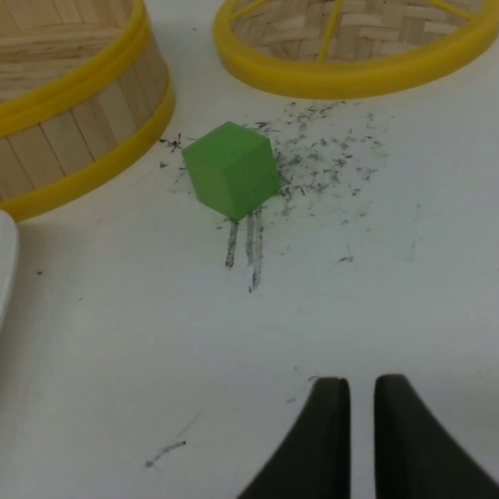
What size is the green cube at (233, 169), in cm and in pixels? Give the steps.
Real span ≈ 4.9 cm
Edge pixels: (195, 193), (271, 147)
Span in pixels = sqrt((271 - 195)^2 + (193 - 147)^2) = 89 px
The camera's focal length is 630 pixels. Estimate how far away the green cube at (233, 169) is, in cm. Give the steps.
Distance = focal length * real span / span in pixels = 630 * 4.9 / 89 = 34.7 cm
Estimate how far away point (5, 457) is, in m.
0.244
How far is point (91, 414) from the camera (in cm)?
25.3
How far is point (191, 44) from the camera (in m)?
0.503
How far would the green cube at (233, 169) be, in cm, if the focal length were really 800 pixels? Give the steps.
Distance = focal length * real span / span in pixels = 800 * 4.9 / 89 = 44.0 cm
